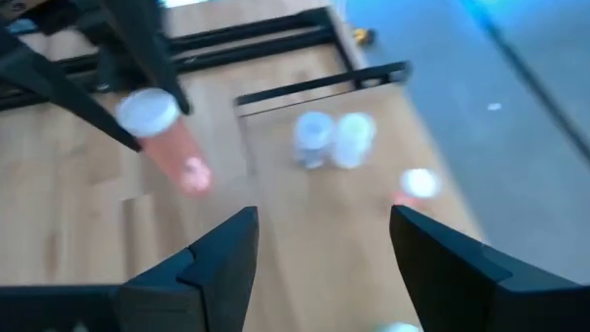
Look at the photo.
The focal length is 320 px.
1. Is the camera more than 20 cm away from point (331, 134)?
Yes.
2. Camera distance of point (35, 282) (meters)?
0.424 m.
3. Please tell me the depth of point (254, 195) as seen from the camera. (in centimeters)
48.1 cm.
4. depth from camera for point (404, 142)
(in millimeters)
354 mm.
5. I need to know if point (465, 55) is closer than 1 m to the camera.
No.
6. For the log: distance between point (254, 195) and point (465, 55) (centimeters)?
172.9 cm.
